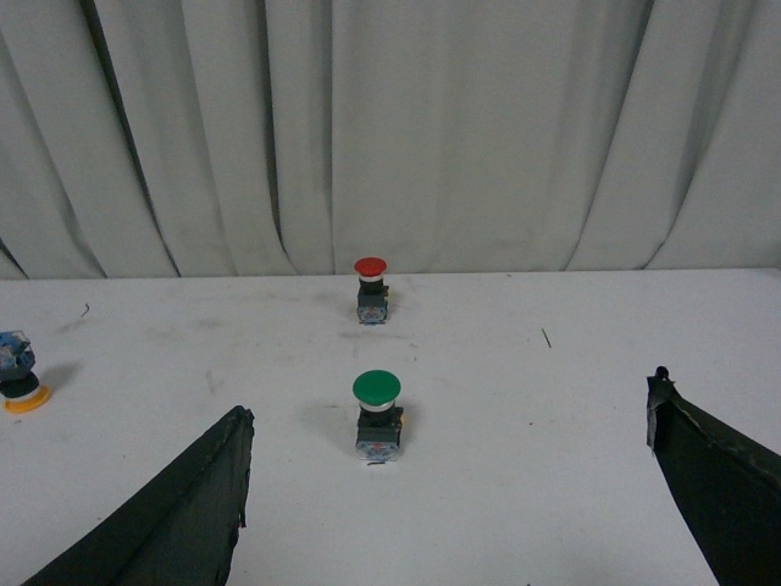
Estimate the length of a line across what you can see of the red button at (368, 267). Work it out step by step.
Real span ≈ 3.7 cm
Edge pixels: (354, 267), (386, 267)
Span in the image = 386 - 354 = 32 px
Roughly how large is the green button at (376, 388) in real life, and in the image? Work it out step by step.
Real span ≈ 3.6 cm
Edge pixels: (353, 388), (399, 388)
Span in the image = 399 - 353 = 46 px
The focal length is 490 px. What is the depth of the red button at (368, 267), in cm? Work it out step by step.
Depth = focal length · real span / span in the image = 490 · 3.7 / 32 = 56.7 cm
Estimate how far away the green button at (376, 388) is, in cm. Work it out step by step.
Depth = focal length · real span / span in the image = 490 · 3.6 / 46 = 38.3 cm
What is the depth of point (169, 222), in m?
0.64
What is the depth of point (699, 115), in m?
0.57
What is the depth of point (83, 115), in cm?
55.5
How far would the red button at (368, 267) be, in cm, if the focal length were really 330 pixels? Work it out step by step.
Depth = focal length · real span / span in the image = 330 · 3.7 / 32 = 38.2 cm
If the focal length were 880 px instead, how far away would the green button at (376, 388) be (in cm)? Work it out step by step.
Depth = focal length · real span / span in the image = 880 · 3.6 / 46 = 68.9 cm
